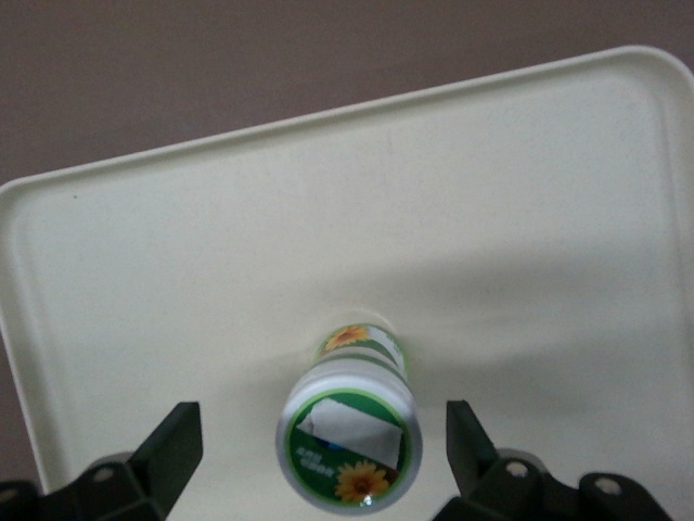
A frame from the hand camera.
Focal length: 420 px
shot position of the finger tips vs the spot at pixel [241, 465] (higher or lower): Higher
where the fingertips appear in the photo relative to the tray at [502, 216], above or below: Below
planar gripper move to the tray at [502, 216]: Right: 8.9 cm / up: 6.8 cm
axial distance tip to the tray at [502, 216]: 7.6 cm
